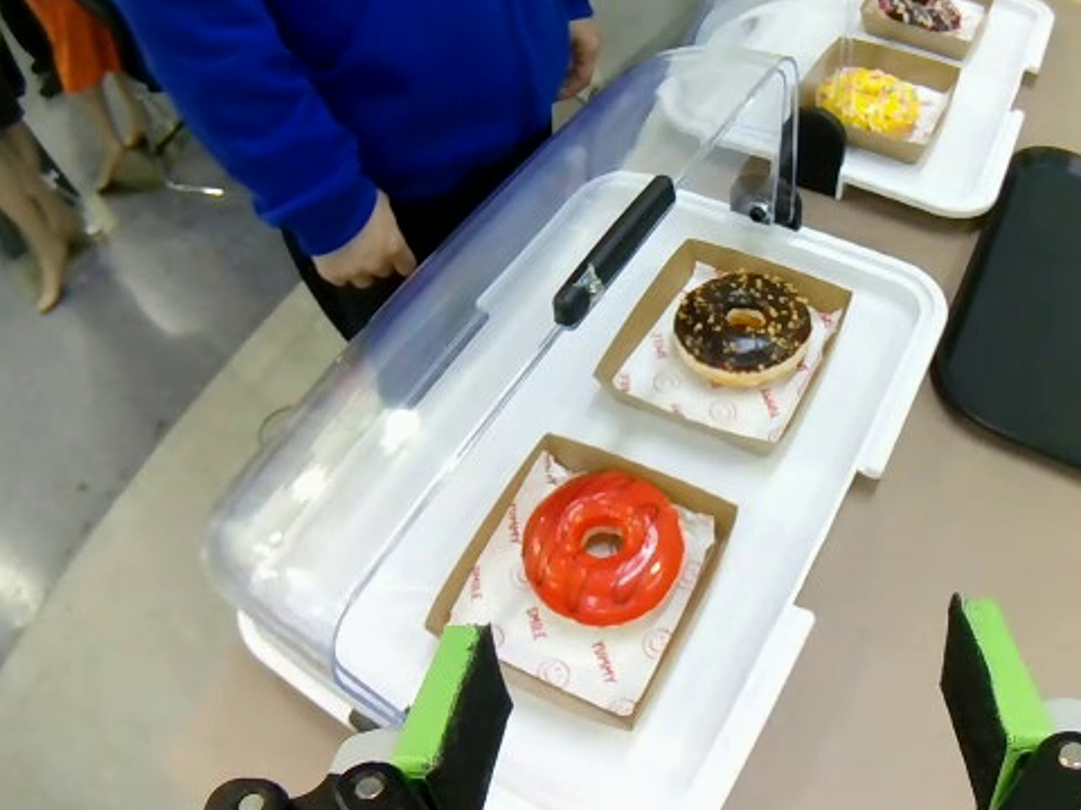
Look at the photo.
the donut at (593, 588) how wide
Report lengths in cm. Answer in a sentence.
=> The true width of the donut at (593, 588) is 9.1cm.
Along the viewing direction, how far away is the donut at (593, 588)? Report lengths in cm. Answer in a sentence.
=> The distance from the camera to the donut at (593, 588) is 43.1cm.
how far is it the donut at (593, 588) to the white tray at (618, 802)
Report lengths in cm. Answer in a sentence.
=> As the crow flies, the donut at (593, 588) to the white tray at (618, 802) is 11.7cm.
